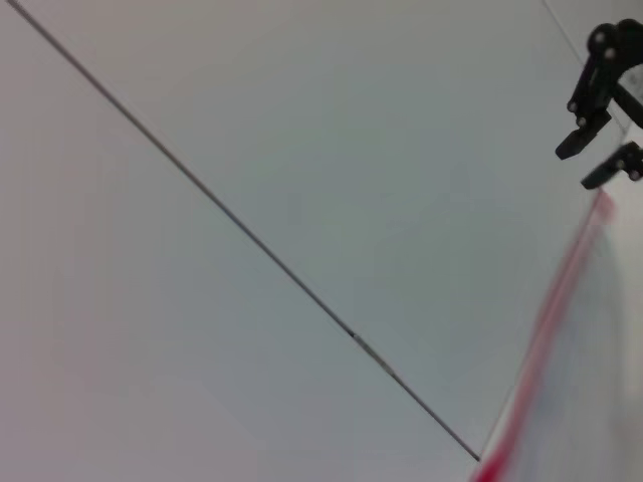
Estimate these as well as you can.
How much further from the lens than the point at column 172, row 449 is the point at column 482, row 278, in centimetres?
16.4 centimetres.
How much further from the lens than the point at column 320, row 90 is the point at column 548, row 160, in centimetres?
14.3 centimetres.
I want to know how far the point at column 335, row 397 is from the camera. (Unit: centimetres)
41.3 centimetres.
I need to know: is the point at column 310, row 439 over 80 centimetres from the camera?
No.
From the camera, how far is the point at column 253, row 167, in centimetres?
39.1 centimetres.
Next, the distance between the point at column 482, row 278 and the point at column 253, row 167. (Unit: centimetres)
22.6 centimetres.
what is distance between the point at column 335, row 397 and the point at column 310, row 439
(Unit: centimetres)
3.2 centimetres.
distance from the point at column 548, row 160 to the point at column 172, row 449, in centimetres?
41.7 centimetres.
